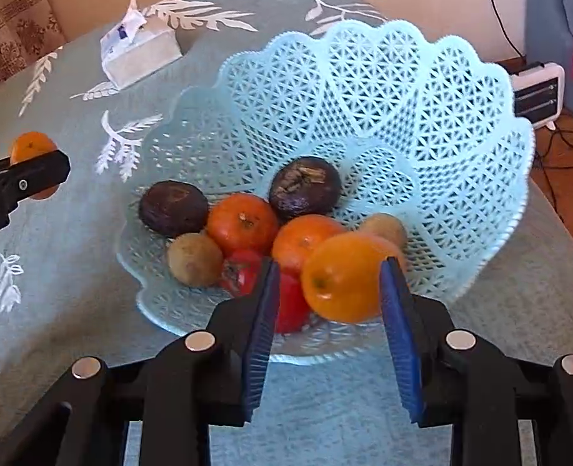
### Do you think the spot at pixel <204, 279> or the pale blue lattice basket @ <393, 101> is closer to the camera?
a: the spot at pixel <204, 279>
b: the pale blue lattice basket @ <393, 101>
a: the spot at pixel <204, 279>

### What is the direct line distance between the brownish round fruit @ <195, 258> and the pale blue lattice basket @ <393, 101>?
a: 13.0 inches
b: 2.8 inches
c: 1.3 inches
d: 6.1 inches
d: 6.1 inches

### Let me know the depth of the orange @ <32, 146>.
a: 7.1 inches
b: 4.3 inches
a: 7.1 inches

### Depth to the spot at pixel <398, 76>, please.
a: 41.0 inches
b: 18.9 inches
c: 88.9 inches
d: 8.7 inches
d: 8.7 inches

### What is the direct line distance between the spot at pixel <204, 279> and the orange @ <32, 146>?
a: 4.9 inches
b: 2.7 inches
a: 4.9 inches

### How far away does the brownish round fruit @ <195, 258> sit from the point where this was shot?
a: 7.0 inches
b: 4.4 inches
a: 7.0 inches

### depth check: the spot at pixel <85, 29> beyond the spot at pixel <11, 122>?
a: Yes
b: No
a: Yes

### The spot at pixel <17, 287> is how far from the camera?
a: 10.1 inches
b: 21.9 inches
a: 10.1 inches

